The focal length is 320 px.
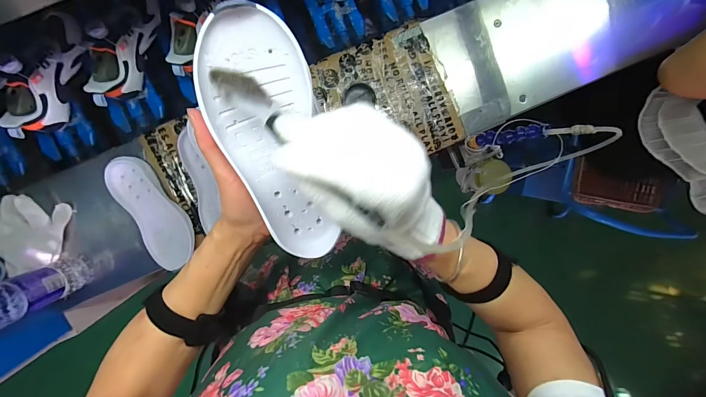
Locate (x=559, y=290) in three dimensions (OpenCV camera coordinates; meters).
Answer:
(1.066, 0.474, 1.627)

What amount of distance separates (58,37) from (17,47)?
0.06 metres

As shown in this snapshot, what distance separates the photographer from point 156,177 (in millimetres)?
578

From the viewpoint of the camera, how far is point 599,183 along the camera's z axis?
3.490 feet

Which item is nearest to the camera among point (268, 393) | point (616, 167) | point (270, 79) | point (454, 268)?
point (268, 393)

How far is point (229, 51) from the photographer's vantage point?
23.1 centimetres

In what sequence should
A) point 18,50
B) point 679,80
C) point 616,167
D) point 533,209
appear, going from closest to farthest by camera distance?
point 18,50
point 679,80
point 616,167
point 533,209

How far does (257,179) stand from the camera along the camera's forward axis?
0.28 metres

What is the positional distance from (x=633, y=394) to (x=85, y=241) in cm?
231.6

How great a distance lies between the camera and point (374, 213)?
8.52 inches

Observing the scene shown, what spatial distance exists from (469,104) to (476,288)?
1.426ft

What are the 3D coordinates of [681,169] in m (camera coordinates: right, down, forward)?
(0.693, -0.061, 0.667)

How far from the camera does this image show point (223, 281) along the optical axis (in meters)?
0.32

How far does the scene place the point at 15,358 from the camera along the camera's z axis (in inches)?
20.02

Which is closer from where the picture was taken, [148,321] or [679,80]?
[148,321]

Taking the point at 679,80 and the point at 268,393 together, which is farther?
the point at 679,80

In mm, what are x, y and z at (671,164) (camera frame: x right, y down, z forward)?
(691, -73, 684)

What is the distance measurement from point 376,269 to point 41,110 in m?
0.60

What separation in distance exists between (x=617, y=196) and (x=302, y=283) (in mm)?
1143

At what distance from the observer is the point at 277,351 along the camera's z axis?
0.725 ft

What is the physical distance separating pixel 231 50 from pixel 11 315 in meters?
0.56

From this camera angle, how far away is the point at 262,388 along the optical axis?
0.637 ft
